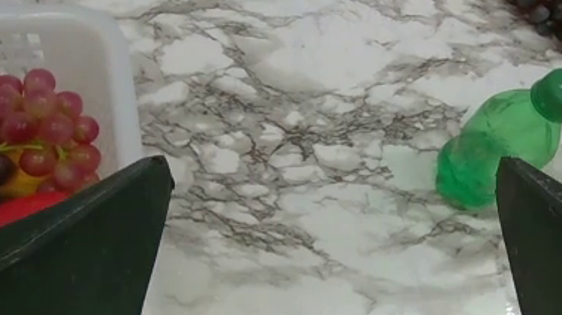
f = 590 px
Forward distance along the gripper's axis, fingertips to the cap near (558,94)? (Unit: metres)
0.154 m

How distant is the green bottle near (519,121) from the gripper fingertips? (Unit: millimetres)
267 mm

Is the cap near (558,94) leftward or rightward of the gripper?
right

